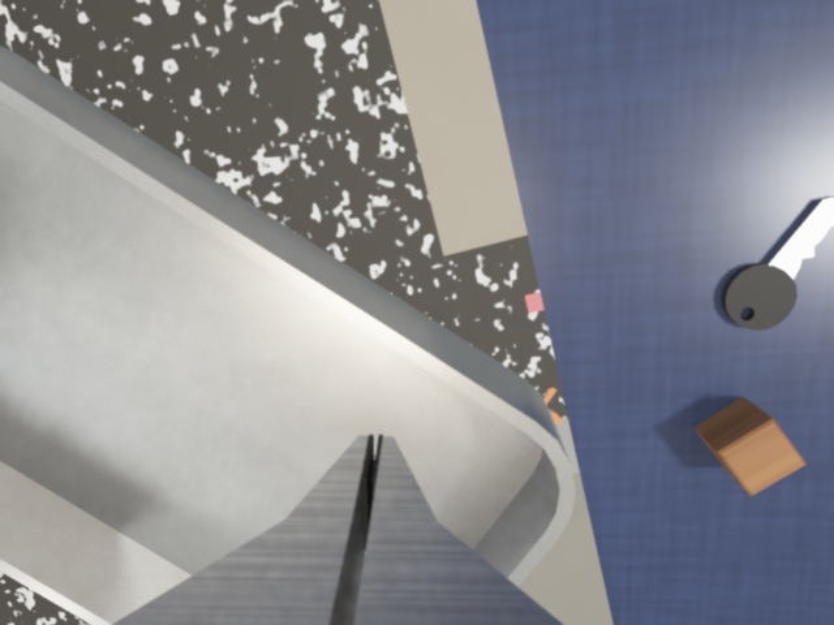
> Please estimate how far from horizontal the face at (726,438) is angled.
89°
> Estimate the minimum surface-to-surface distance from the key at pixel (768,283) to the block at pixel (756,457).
0.021m
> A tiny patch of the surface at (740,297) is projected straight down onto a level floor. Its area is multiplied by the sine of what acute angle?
90°
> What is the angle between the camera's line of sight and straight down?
14°
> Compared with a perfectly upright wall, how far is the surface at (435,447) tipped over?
90°
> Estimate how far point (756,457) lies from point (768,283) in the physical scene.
0.049m
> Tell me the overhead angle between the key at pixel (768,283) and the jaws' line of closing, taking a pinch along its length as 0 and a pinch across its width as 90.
66°
